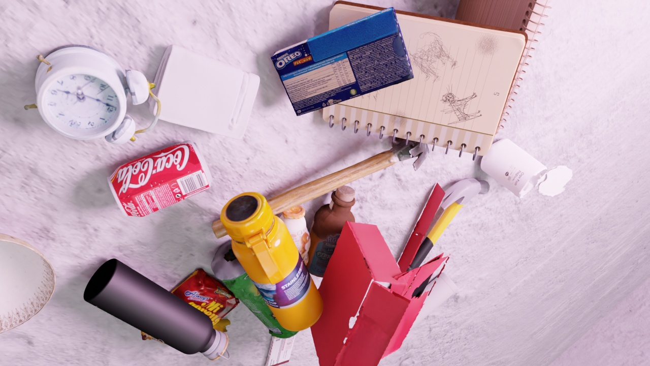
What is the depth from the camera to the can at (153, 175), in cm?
54.5
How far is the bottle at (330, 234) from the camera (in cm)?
75.2
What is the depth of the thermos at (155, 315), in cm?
65.1
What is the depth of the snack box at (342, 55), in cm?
54.6
